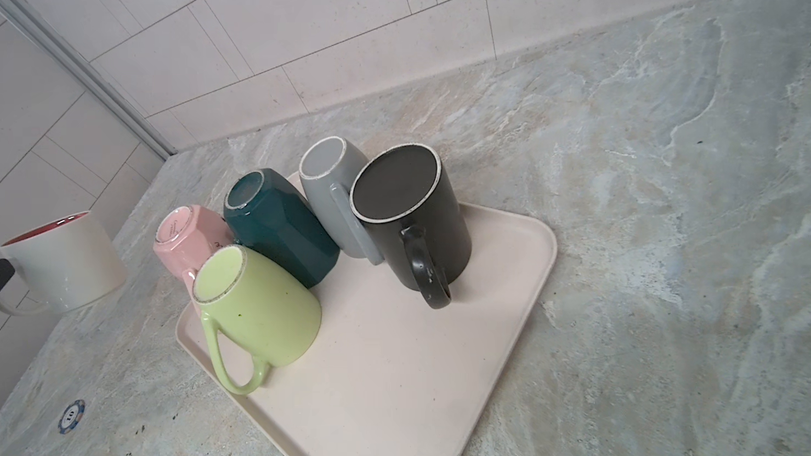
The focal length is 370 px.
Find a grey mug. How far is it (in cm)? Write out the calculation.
Location: (332, 165)
Opposite edges: (329, 136), (347, 254)
Span in pixels = sqrt((347 - 329)**2 + (254 - 136)**2) = 119 px
Physical span ~ 11.6 cm
Distance = focal length * physical span / span in pixels = 370 * 11.6 / 119 = 36.1 cm
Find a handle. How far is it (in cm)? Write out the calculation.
Location: (430, 279)
Opposite edges: (407, 227), (442, 307)
Span in pixels = sqrt((442 - 407)**2 + (307 - 227)**2) = 87 px
Physical span ~ 6.3 cm
Distance = focal length * physical span / span in pixels = 370 * 6.3 / 87 = 26.8 cm
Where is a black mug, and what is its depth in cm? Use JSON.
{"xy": [405, 203], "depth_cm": 27.8}
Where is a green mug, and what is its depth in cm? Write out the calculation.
Location: (255, 304)
Opposite edges: (209, 259), (286, 364)
Span in pixels = sqrt((286 - 209)**2 + (364 - 259)**2) = 130 px
Physical span ~ 11.8 cm
Distance = focal length * physical span / span in pixels = 370 * 11.8 / 130 = 33.6 cm
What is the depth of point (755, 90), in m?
0.31
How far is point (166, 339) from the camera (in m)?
0.48
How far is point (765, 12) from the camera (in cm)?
35.0
